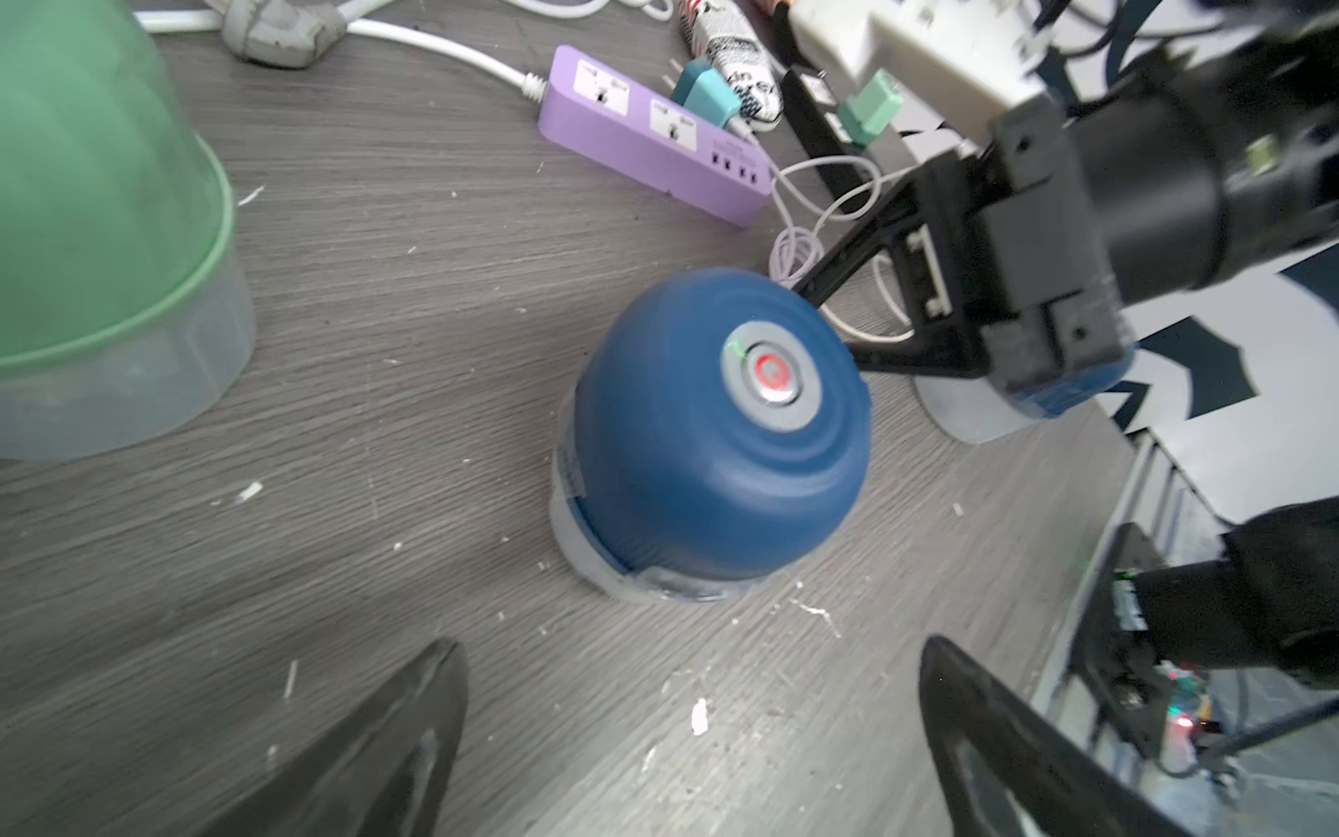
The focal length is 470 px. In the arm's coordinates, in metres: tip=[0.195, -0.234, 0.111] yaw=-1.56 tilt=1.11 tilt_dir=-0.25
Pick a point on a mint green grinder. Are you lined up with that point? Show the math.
Mint green grinder: at (127, 315)
Going straight down, the gripper lands at: (557, 695)
Offset right in the image ≈ -0.126 m
Offset up in the image ≈ 0.065 m
Image right, in the arm's axes = (cos(yaw), sin(yaw)) = (cos(-1.56), sin(-1.56)) = (0.011, -1.000)
Image up, in the arm's axes = (-sin(yaw), cos(yaw)) = (1.000, 0.011)
Move = offset right × image right + offset up × image up = -0.126 × (0.011, -1.000) + 0.065 × (1.000, 0.011) = (0.064, 0.127) m
Target = tip + move = (0.195, -0.234) + (0.064, 0.127) = (0.259, -0.107) m
Length of the move = √(0.064² + 0.127²) = 0.142 m
Lined up (within 0.02 m)? 0.142 ≥ 0.02, so no
